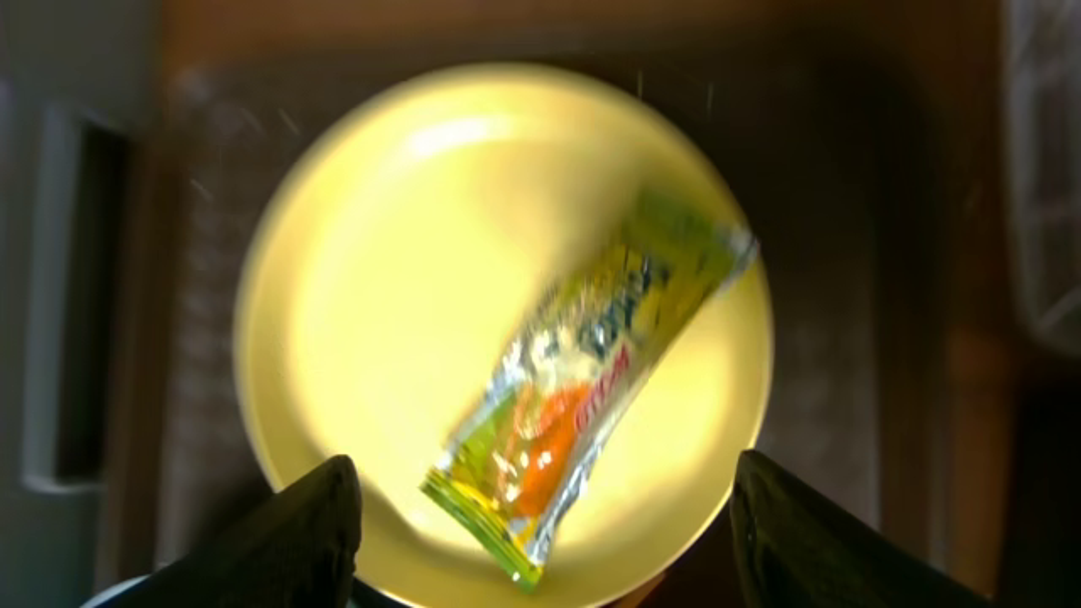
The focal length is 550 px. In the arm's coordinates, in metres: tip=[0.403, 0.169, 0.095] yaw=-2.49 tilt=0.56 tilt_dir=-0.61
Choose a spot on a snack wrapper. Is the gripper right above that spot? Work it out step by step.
Snack wrapper: pixel (592, 389)
Where the gripper would land: (586, 433)
Gap right in the picture ≈ 0.002 m
Gap up in the picture ≈ 0.015 m
Picture right, in the arm's axes = (cos(yaw), sin(yaw)) = (cos(-2.49), sin(-2.49)) = (-0.795, -0.606)
Picture up, in the arm's axes = (-sin(yaw), cos(yaw)) = (0.606, -0.795)
Move = gap right · picture right + gap up · picture up = 0.002 · (-0.795, -0.606) + 0.015 · (0.606, -0.795) = (0.007, -0.013) m
Target = tip + move = (0.403, 0.169) + (0.007, -0.013) = (0.410, 0.156) m
Distance to move = √(0.007² + (-0.013)²) = 0.015 m
Lined up (within 0.02 m)? 0.015 < 0.02, so yes
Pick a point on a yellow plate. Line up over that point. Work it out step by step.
Yellow plate: pixel (374, 287)
Where the gripper would land: (586, 433)
Gap right in the picture ≈ -0.082 m
Gap up in the picture ≈ 0.051 m
Picture right, in the arm's axes = (cos(yaw), sin(yaw)) = (cos(-2.49), sin(-2.49)) = (-0.795, -0.606)
Picture up, in the arm's axes = (-sin(yaw), cos(yaw)) = (0.606, -0.795)
Move = gap right · picture right + gap up · picture up = -0.082 · (-0.795, -0.606) + 0.051 · (0.606, -0.795) = (0.096, 0.009) m
Target = tip + move = (0.403, 0.169) + (0.096, 0.009) = (0.499, 0.178) m
Distance to move = √(0.096² + 0.009²) = 0.096 m
Lined up to begin with (within 0.02 m)? 0.096 ≥ 0.02, so no
